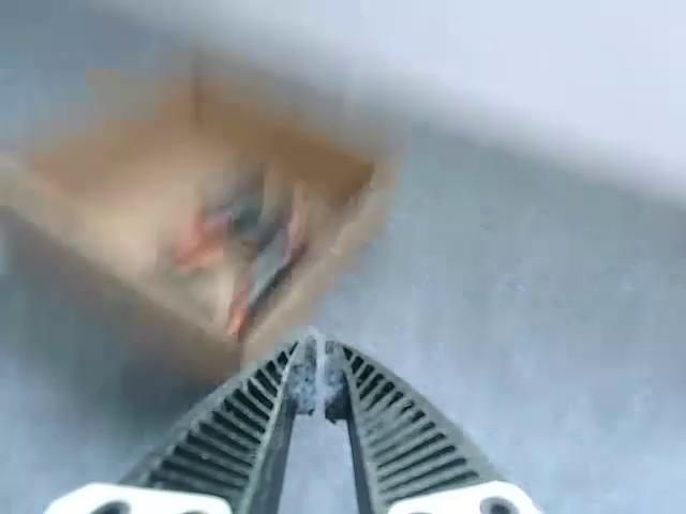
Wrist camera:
Operator: Check whether the distance from the camera to the box near <129, 214> exceeds 64 cm. Return a boolean.
Robot: False
Operator: Which is the closer of the two, point <386, 212> or point <568, 90>?
Robot: Point <386, 212>
Operator: What is the depth value of point <262, 103>?
Robot: ~29.8 cm
Operator: Give the depth of point <8, 420> relative to the camera.
Robot: ~19.4 cm
Operator: Tell me which of point <272, 226> and point <104, 458> is more distant from the lens.
Robot: Point <272, 226>
Operator: From the camera's point of view, is point <557, 359> more than 54 cm away? Return a boolean.
Robot: False
